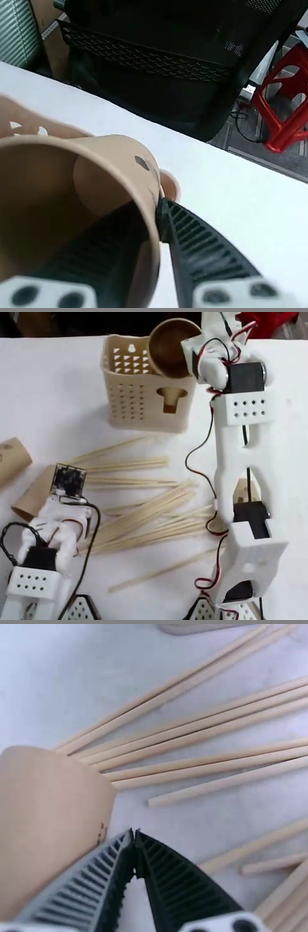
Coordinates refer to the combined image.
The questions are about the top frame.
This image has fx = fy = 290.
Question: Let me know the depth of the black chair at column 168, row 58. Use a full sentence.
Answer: The scene depth at the black chair at column 168, row 58 is 599 mm.

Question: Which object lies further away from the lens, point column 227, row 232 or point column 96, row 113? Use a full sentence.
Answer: Seen from the camera, of point column 227, row 232 and point column 96, row 113 the further one is point column 96, row 113.

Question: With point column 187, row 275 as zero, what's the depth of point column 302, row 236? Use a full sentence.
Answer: The difference in camera distance, point column 302, row 236 minus point column 187, row 275, is 279 mm.

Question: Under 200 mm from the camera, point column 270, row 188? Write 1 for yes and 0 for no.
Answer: 0

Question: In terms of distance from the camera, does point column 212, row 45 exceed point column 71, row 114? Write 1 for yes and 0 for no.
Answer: 1

